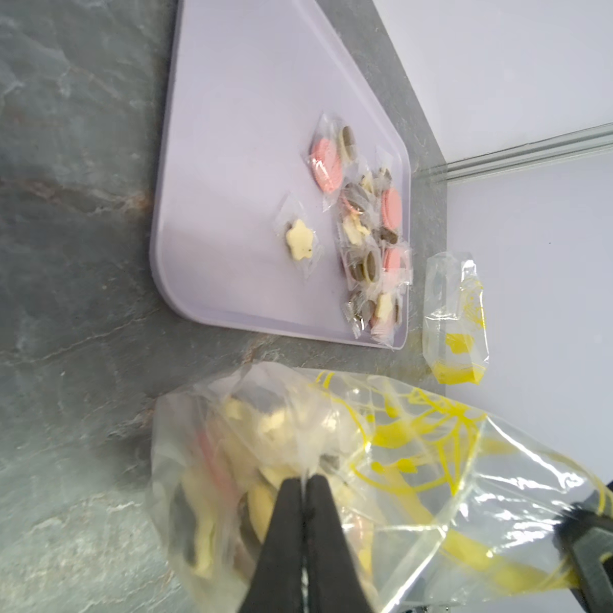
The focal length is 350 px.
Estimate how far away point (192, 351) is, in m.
0.201
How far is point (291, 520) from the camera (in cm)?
7.6
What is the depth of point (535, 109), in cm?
63.0
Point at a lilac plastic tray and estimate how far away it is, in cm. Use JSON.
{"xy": [266, 69], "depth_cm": 25.4}
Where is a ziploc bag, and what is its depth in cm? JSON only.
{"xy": [453, 330], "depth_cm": 54.1}
